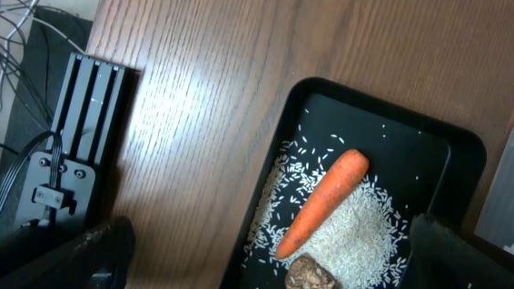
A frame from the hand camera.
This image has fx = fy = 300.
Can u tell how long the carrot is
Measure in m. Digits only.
0.136
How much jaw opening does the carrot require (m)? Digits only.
0.027
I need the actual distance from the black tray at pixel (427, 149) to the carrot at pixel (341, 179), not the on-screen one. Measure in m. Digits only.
0.098
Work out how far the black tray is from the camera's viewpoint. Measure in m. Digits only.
0.298
